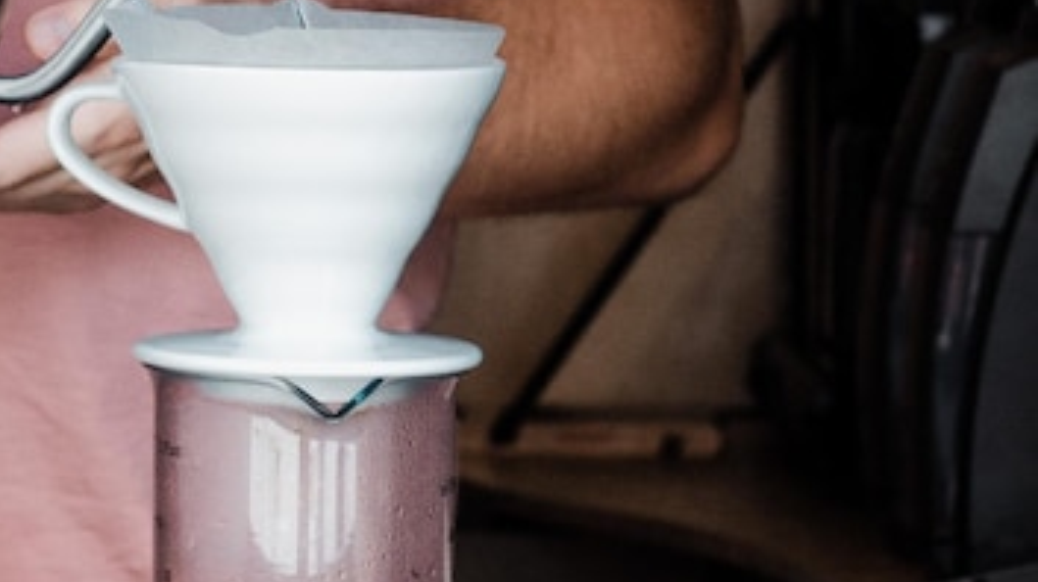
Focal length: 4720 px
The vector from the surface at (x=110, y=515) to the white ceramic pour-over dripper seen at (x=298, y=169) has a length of 0.53 meters.
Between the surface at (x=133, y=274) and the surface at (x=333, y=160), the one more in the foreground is the surface at (x=333, y=160).
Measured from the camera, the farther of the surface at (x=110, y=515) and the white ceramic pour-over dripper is the surface at (x=110, y=515).
